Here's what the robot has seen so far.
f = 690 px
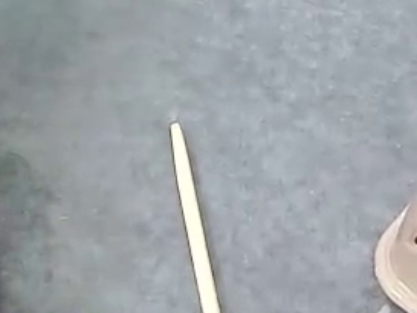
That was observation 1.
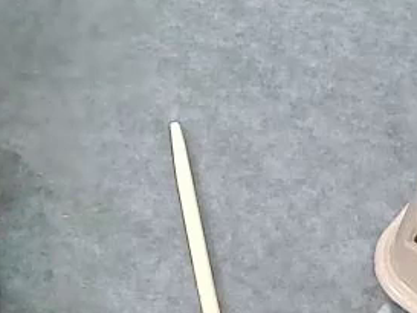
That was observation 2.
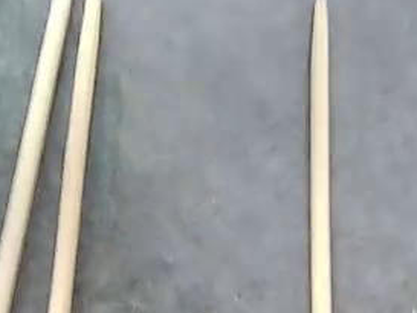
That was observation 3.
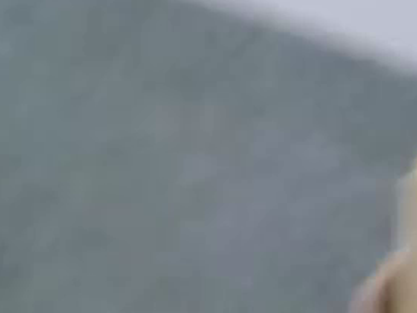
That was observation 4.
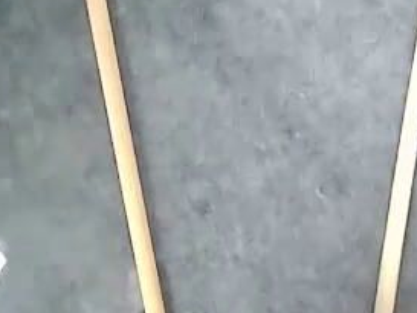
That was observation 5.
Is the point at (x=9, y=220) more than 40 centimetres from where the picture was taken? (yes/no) no
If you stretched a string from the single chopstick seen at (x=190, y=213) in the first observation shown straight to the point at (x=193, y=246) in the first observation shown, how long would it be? Roughly 1.3 centimetres.
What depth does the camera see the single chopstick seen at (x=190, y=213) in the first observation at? 24.6 centimetres, roughly.
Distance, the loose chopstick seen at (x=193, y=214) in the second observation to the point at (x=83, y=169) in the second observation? Somewhere around 4.5 centimetres.
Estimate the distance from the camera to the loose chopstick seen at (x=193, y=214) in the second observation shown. 24.5 centimetres from the camera.
